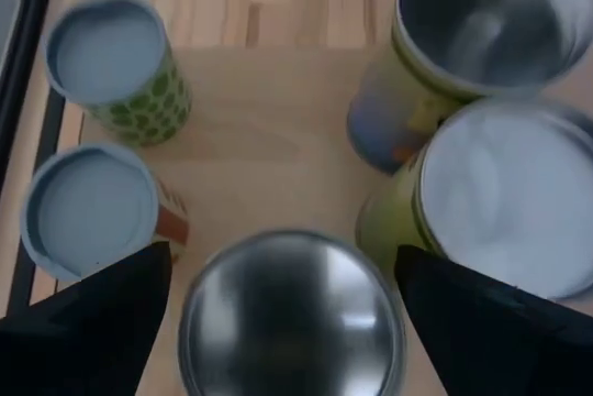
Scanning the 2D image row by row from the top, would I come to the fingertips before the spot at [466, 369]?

yes

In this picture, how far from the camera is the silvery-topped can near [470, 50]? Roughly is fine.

~12 cm

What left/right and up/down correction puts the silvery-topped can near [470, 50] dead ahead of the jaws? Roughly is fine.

6 cm right, 6 cm up

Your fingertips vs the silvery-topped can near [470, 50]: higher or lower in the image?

lower

